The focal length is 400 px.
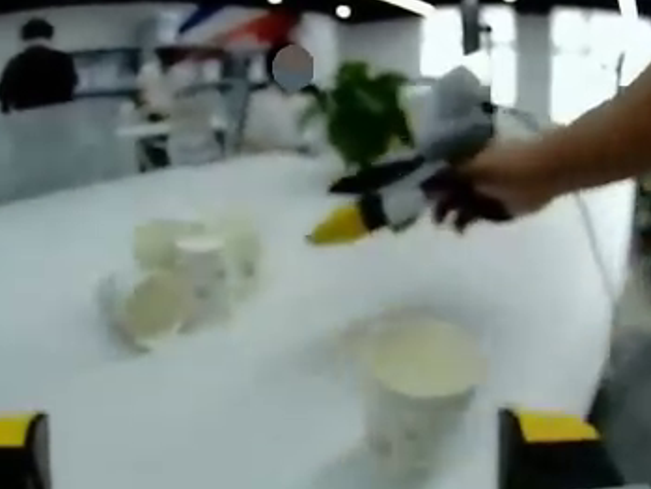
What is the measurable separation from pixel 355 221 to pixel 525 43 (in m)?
5.978

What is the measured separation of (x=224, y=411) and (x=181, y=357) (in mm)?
83

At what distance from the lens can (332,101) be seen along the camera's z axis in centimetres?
83.8

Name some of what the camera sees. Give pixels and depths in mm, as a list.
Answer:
- potted plant (366,112): 793 mm

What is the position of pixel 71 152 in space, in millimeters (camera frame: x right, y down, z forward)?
(-724, -274, 956)

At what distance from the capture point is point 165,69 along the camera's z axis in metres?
4.709

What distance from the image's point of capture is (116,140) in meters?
1.049

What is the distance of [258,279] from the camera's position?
0.492 meters

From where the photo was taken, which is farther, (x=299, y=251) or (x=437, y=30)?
(x=437, y=30)

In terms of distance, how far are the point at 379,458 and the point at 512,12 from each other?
628.1 centimetres

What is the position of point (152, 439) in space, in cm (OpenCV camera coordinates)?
(-11.9, 14.1, 23.9)

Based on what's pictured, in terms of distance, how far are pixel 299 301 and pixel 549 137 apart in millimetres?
314

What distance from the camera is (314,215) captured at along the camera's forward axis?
0.742m

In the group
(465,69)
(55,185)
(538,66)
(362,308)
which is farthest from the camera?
(538,66)

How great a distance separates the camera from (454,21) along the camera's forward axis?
5.181 meters

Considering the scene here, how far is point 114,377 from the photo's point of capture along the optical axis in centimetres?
29.4

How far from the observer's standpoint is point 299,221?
71.2 cm
